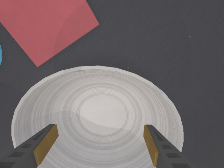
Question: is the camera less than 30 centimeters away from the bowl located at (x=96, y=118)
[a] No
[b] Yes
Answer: b

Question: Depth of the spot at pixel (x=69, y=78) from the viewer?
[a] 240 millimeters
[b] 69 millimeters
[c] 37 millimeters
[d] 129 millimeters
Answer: d

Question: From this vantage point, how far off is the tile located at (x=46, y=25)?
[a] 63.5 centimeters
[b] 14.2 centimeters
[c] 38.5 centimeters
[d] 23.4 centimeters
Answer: b

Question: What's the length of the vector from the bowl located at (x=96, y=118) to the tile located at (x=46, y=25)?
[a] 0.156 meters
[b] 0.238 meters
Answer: a

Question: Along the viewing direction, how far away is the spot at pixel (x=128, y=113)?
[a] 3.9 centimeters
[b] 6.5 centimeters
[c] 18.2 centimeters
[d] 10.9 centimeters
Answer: c

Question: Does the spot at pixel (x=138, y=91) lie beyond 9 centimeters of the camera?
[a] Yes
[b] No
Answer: a

